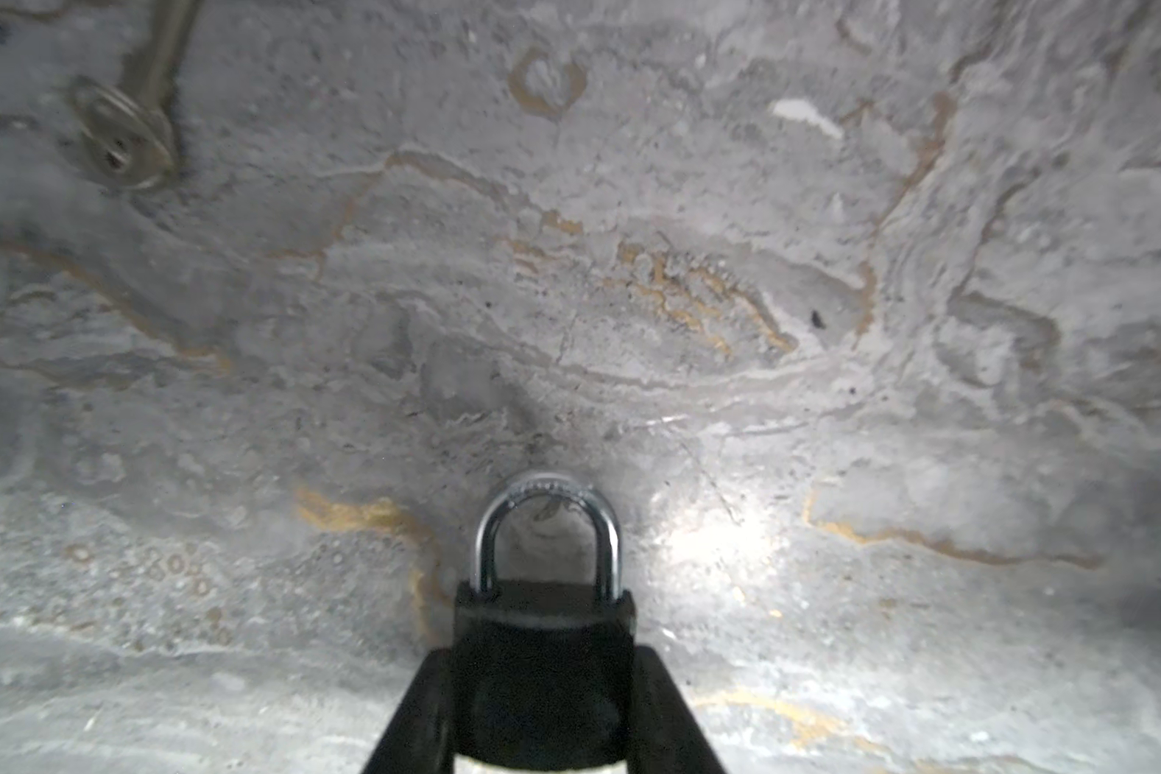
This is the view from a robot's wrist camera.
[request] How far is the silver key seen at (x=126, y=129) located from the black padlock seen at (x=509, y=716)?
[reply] 12.5 cm
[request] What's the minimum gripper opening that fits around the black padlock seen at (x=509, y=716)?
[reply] 3.2 cm
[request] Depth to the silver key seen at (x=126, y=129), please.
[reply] 9.5 cm
